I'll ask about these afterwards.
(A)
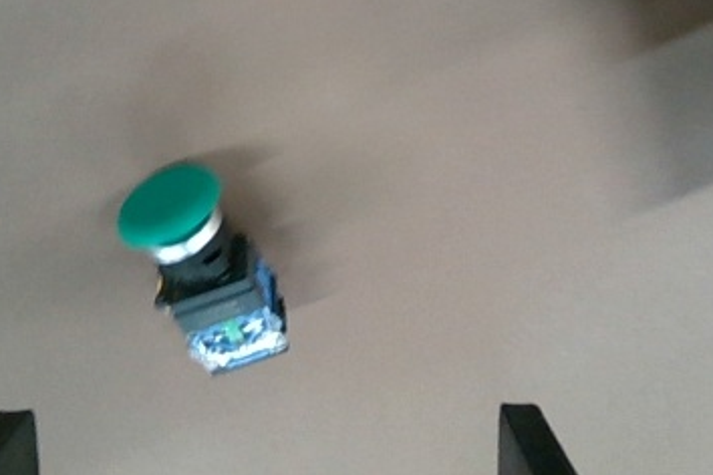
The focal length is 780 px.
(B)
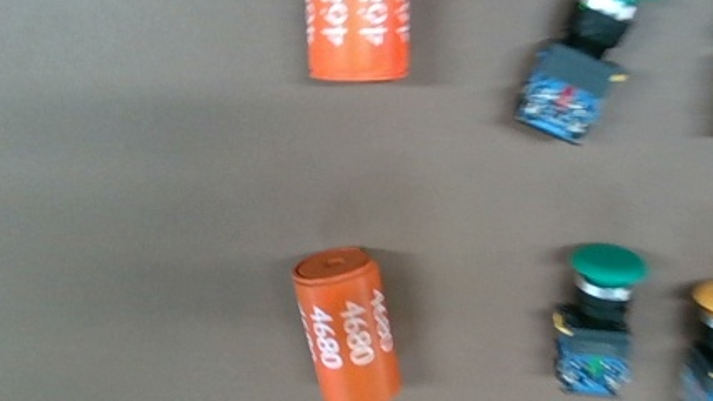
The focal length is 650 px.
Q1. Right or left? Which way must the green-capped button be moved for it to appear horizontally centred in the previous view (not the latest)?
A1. Right.

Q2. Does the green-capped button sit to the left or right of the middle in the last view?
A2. Right.

